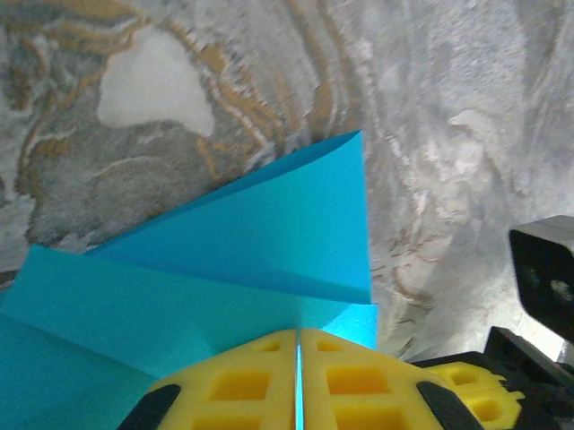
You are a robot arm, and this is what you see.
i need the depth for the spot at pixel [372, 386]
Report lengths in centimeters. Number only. 7.1
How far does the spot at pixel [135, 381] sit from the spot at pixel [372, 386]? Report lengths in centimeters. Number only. 4.6
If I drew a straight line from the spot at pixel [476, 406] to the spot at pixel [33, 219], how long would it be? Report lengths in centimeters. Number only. 15.2
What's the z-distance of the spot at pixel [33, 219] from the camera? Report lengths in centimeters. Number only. 5.7
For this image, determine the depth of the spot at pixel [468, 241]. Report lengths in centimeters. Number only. 17.6
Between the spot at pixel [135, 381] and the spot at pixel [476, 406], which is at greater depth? spot at pixel [476, 406]
